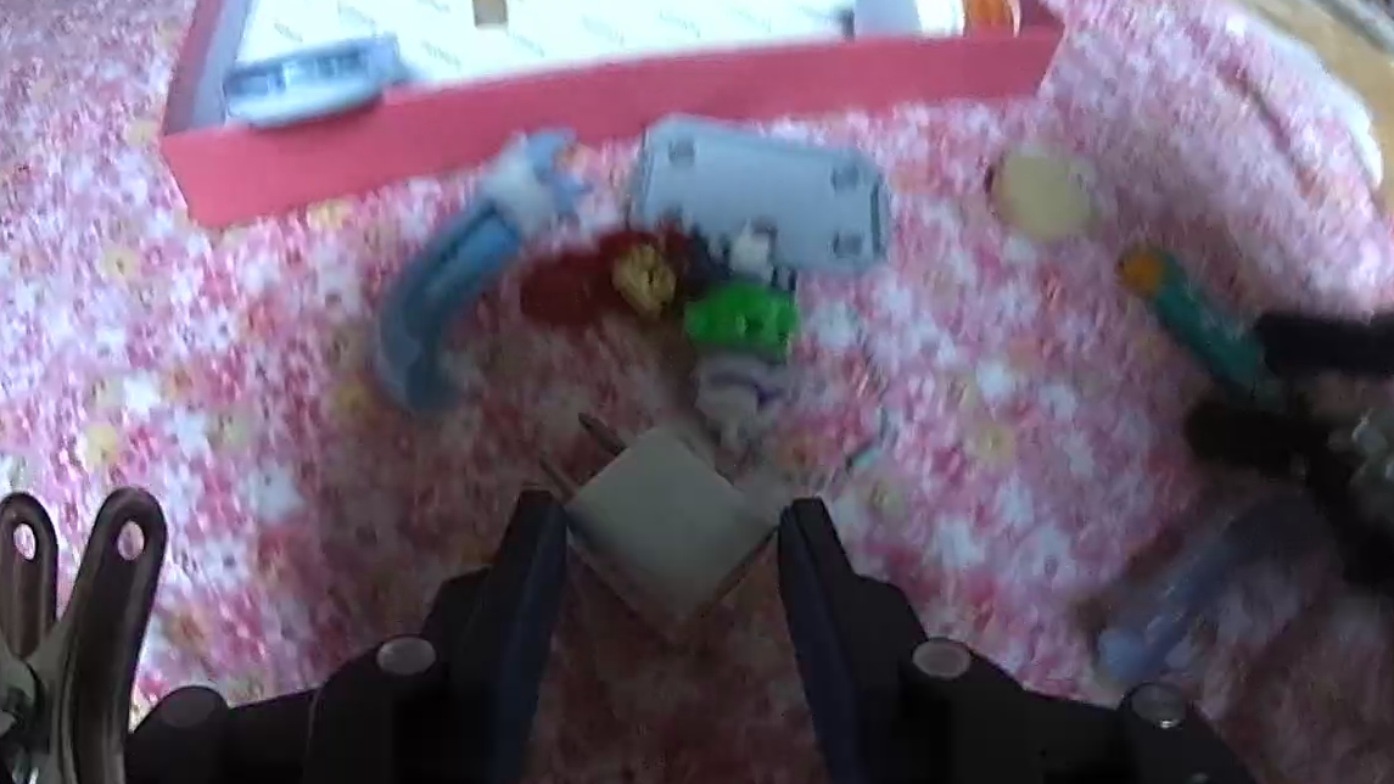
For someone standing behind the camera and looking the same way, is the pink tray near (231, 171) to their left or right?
Left.
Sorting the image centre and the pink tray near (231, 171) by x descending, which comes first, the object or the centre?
The centre.
